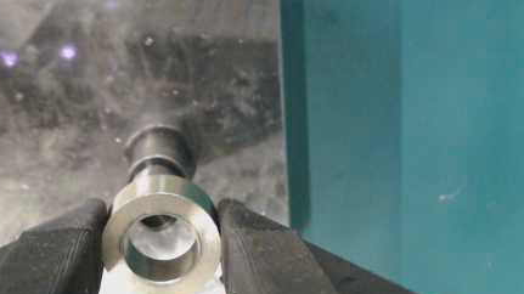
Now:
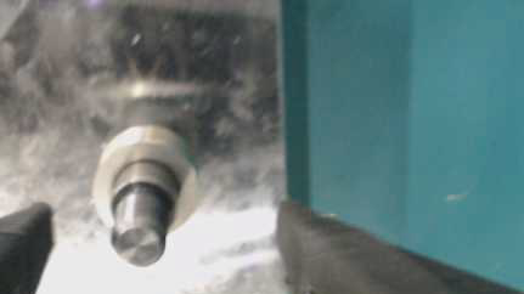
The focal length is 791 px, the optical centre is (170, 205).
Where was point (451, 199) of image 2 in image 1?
[443, 199]
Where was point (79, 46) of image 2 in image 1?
[97, 47]
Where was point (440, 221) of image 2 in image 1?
[433, 220]
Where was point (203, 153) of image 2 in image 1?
[211, 147]
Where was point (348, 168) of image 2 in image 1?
[345, 169]
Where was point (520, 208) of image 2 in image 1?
[509, 207]
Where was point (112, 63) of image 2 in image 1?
[127, 63]
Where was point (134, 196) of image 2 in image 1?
[147, 172]
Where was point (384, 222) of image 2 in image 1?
[381, 221]
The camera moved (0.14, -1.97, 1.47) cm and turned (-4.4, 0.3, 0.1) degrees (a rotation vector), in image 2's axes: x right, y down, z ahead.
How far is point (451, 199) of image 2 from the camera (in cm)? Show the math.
Same point in image 1: (443, 199)
Lens distortion: small
With the camera's turn undone = (443, 199) rotated by (4.4, -0.3, -0.1) degrees = (439, 138)
Disparity in y = 138 − 199 = -61 px
Pixels from centre = 138 − 205 = -67 px
Depth = (focal length × move down − pixels from centre × move ahead) ÷ disparity = (791 × (-1.97) − (-67) × 1.47) ÷ (-61) = (-1558.27 − (-98.49)) ÷ (-61) = -1459.78 ÷ (-61) = 23.9 cm
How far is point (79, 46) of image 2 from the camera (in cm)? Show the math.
Same point in image 1: (97, 47)
Lens distortion: small
With the camera's turn undone = (97, 47) rotated by (4.4, -0.3, -0.1) degrees = (91, -17)
Disparity in y = -17 − 46 = -63 px
Pixels from centre = -17 − 205 = -222 px
Depth = (focal length × move down − pixels from centre × move ahead) ÷ disparity = (791 × (-1.97) − (-222) × 1.47) ÷ (-63) = (-1558.27 − (-326.34)) ÷ (-63) = -1231.93 ÷ (-63) = 19.6 cm
